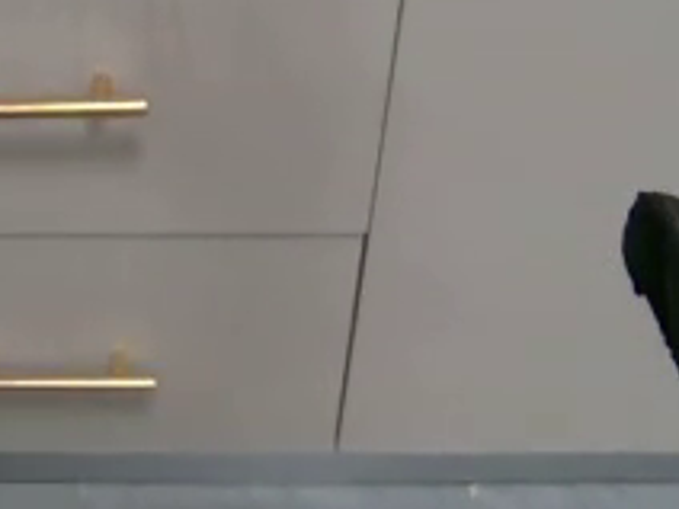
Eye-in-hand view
Prompt: What distance separates pixel <443, 472> from the camera in metres? Roughly is fine.
Response: ~0.86 metres.

Prompt: So is pixel <216, 139> further from the camera than 0.81 metres, would you say?
Response: No.

Prompt: Range to pixel <574, 401> in metres? Roughly is fine.
Response: ~0.82 metres.

